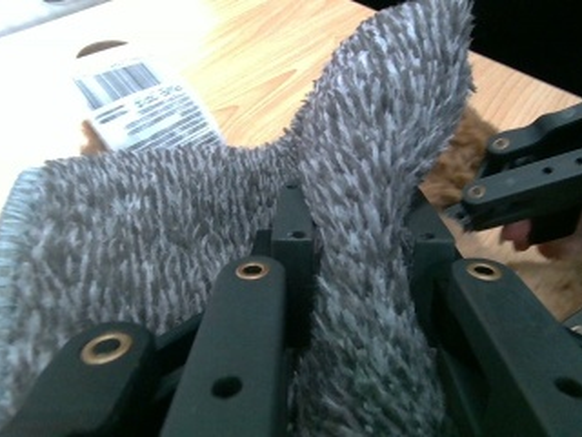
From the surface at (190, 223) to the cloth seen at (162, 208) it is 1.1 centimetres.
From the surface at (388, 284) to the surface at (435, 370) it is 1.8 centimetres.
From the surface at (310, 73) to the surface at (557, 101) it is 22.3 centimetres.
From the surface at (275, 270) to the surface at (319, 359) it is 2.0 centimetres.
